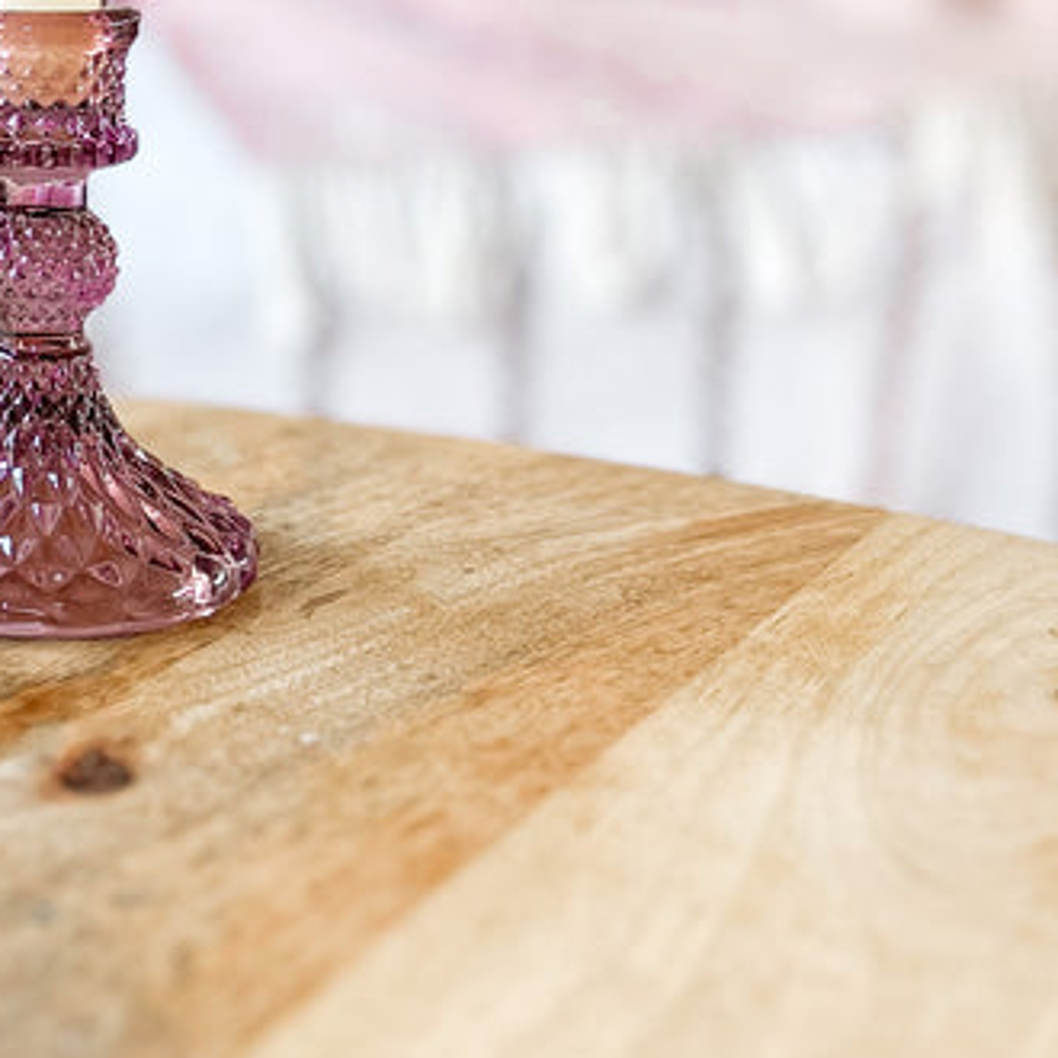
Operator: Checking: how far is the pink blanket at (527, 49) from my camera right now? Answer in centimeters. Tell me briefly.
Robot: The pink blanket at (527, 49) sits 210.2 centimeters from the camera.
